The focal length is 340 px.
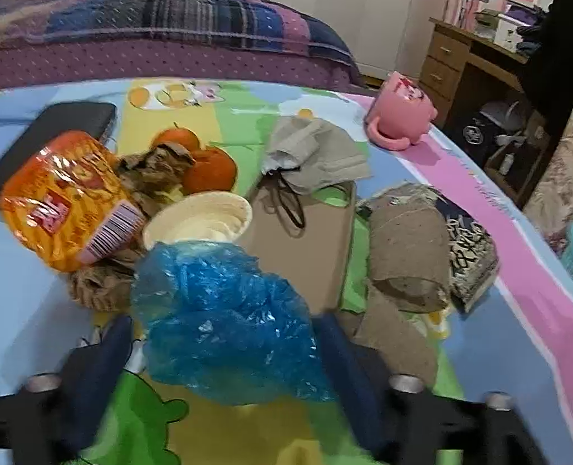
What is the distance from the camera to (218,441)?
122 mm

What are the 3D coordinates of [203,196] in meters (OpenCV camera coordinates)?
(-0.049, -0.022, 0.200)

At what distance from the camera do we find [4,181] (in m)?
0.179

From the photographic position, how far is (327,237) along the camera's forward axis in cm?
22.8

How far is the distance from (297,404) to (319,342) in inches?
2.12

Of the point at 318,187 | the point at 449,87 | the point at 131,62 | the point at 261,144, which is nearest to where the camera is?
the point at 318,187

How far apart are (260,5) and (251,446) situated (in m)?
1.327

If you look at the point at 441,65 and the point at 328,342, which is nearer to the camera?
the point at 328,342

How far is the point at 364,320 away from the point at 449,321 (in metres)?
0.105

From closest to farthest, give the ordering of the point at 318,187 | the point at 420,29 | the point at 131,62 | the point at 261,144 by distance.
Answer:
the point at 318,187 < the point at 261,144 < the point at 131,62 < the point at 420,29

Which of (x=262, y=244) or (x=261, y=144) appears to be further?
(x=261, y=144)

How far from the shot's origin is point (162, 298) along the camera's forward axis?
0.384 ft

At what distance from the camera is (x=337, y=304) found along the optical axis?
0.610 feet

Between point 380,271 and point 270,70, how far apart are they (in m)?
0.987

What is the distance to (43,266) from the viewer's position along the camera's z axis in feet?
0.520

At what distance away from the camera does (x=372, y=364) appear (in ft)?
0.283

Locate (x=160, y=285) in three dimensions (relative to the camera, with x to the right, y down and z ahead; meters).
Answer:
(-0.046, 0.019, 0.119)

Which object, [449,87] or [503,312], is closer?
[503,312]

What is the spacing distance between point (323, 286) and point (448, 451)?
12.0 cm

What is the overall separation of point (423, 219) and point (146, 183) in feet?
0.558

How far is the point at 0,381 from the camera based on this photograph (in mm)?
105

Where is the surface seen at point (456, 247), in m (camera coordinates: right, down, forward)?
(0.128, 0.011, 0.235)

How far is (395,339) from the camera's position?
139mm
